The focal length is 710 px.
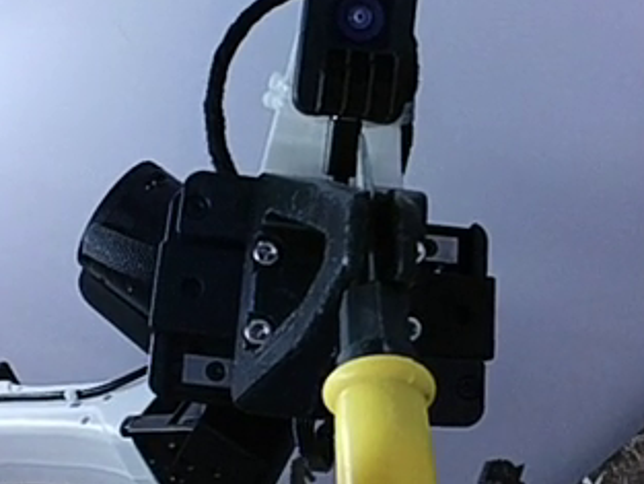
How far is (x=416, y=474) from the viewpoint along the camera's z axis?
10.1 cm

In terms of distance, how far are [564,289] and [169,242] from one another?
0.487 m

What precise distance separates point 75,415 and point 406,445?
30.4cm

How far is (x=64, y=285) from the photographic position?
2.021ft

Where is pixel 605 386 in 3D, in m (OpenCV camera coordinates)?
(0.267, 0.143, 0.628)

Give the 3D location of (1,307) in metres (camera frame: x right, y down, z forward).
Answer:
(-0.304, 0.068, 0.623)

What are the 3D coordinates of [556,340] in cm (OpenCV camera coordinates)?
(21.4, 9.4, 62.3)

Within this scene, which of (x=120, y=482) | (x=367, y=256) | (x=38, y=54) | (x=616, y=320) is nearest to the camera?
(x=367, y=256)

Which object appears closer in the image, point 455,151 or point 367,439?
point 367,439

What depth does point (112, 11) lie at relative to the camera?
1.879 ft

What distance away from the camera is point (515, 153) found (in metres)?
0.597

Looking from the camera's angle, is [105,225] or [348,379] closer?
[348,379]

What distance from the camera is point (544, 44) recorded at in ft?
1.907

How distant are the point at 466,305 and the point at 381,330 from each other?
0.102 meters

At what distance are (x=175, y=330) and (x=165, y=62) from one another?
1.390 ft

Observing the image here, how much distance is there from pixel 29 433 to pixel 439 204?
0.383 m

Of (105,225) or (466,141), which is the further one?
(466,141)

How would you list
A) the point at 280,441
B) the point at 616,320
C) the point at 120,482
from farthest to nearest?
the point at 616,320 → the point at 120,482 → the point at 280,441

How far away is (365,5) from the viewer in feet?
0.703

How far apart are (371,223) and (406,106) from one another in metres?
0.094

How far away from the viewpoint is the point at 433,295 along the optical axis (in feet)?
0.719

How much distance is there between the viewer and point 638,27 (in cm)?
57.9

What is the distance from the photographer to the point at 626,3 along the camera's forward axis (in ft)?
1.886
